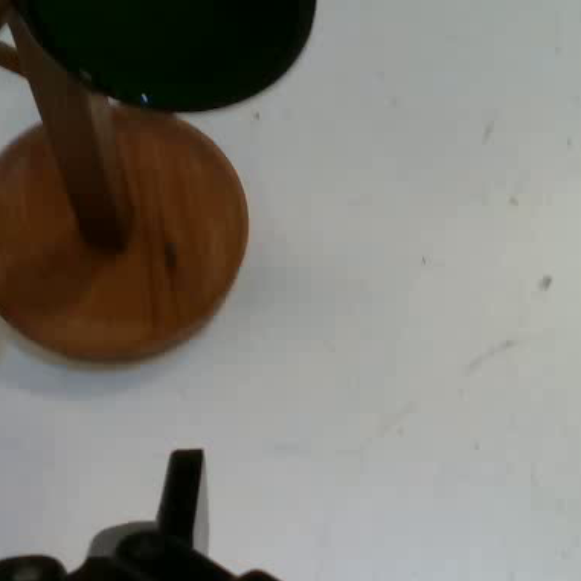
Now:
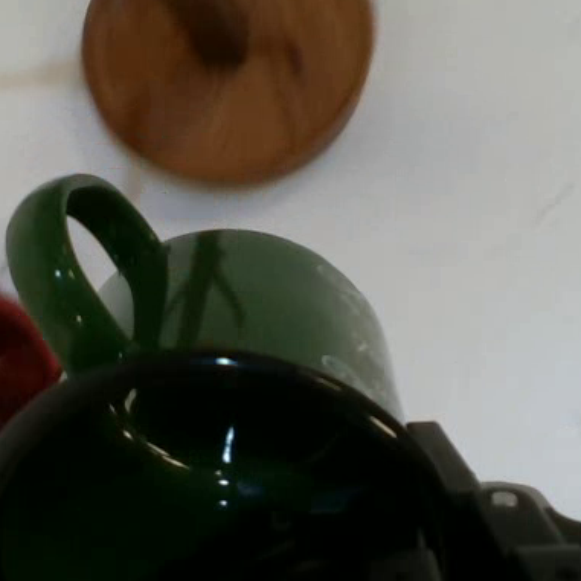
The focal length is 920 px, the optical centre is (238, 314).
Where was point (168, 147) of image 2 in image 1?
[41, 317]
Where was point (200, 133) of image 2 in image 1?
[75, 308]
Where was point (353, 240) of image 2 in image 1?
[210, 425]
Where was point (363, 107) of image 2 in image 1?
[230, 305]
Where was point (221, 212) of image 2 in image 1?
[85, 386]
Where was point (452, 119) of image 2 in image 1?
[308, 327]
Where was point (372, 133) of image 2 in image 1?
[237, 329]
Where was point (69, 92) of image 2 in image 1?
out of view
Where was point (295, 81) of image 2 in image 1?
[170, 274]
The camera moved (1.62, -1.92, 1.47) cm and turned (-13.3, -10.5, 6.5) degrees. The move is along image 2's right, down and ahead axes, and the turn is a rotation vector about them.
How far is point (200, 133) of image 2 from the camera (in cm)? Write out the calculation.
Same point in image 1: (75, 308)
Lens distortion: small
With the camera's turn undone = (75, 308) rotated by (13.3, 10.5, -6.5) degrees = (232, 101)
Parallax in x = 232 - 200 = 32 px
Pixels from centre = 232 - 238 = -6 px
Depth = (focal length * move right - pixels from centre * move ahead) / parallax = (920 * 1.62 - (-6) * 1.47) / 32 = (1490.4 - (-8.82)) / 32 = 1499.22 / 32 = 46.9 cm
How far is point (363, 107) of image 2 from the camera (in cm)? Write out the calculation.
Same point in image 1: (230, 305)
Lens distortion: small
With the camera's turn undone = (230, 305) rotated by (13.3, 10.5, -6.5) degrees = (389, 76)
Parallax in y = 76 - 107 = -31 px
Pixels from centre = 76 - 314 = -238 px
Depth = (focal length * move down - pixels from centre * move ahead) / parallax = (920 * (-1.92) - (-238) * 1.47) / (-31) = (-1766.4 - (-349.86)) / (-31) = -1416.54 / (-31) = 45.7 cm
